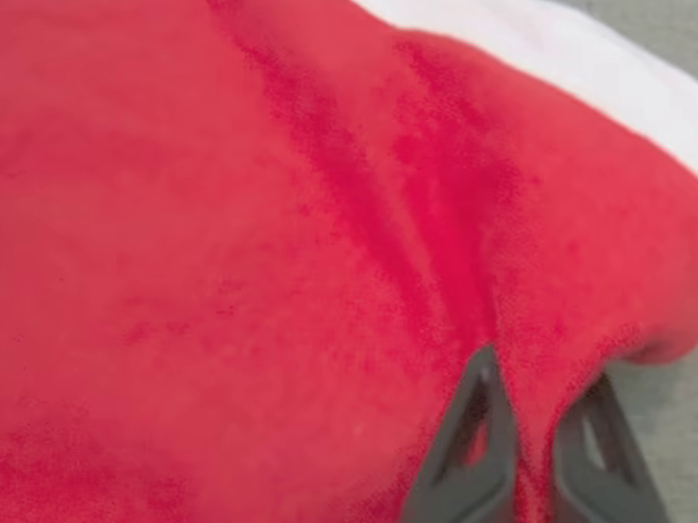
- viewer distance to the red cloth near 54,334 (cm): 14.2
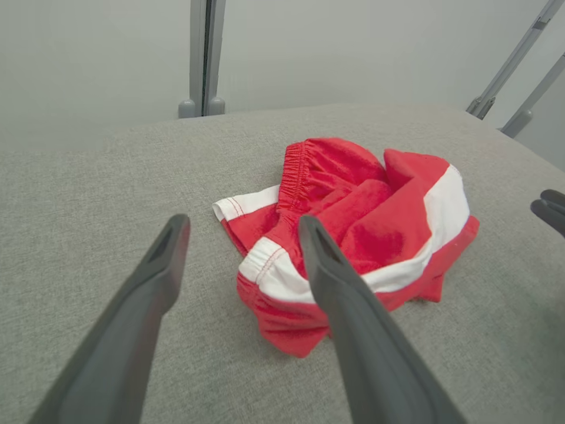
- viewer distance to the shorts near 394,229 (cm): 18.1
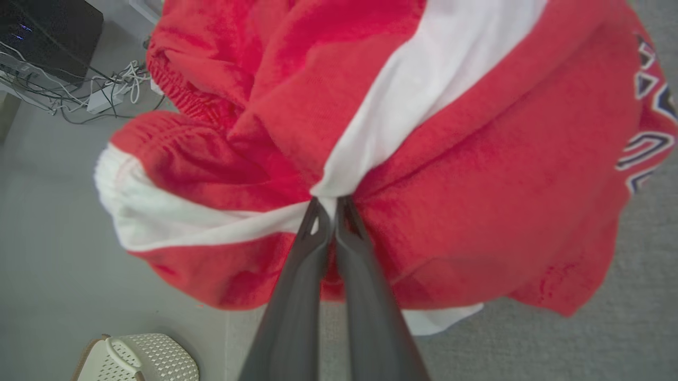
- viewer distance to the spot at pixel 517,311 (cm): 11.4
